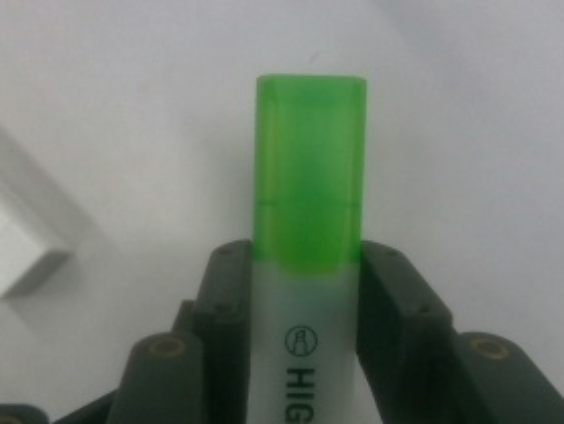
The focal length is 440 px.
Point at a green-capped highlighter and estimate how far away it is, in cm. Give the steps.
Position in the image: (310, 107)
Edge pixels: (253, 281), (357, 284)
Size in pixels = √((357 - 253)² + (284 - 281)²) = 104 px
Physical size ≈ 1.9 cm
Depth = focal length × physical size / size in pixels = 440 × 1.9 / 104 = 8.0 cm
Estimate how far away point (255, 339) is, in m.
0.082
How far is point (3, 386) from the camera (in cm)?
12.9
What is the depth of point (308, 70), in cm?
13.8
